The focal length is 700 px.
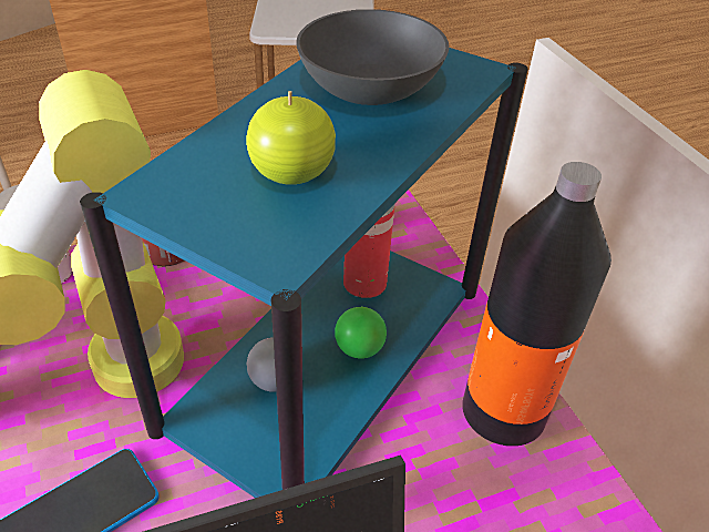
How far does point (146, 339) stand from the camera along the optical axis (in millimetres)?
727

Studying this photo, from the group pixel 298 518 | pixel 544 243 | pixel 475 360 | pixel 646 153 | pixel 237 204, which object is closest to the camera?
pixel 298 518

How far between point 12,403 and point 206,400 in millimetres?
211

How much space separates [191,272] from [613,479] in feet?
1.763

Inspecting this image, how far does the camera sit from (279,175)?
503 mm

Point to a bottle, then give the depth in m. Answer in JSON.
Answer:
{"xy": [537, 310], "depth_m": 0.593}

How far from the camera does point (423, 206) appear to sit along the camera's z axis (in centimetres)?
251.5

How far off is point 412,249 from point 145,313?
1.275 ft

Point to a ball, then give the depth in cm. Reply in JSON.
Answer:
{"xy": [360, 333], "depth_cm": 74.7}

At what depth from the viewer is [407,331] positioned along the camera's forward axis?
0.817 meters

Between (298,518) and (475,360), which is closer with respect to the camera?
(298,518)

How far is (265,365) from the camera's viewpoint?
0.711 metres

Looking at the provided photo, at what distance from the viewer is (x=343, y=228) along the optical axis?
1.627 ft

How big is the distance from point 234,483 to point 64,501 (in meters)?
0.160

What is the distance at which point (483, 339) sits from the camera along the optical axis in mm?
670

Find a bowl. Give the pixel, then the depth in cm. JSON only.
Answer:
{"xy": [371, 54], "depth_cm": 66.1}

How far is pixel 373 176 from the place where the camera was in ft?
1.776

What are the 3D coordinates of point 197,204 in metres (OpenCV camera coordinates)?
(-0.115, -0.045, 0.509)

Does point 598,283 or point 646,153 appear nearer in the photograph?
point 598,283

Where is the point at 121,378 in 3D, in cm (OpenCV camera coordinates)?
(-24.5, 11.8, 72.5)
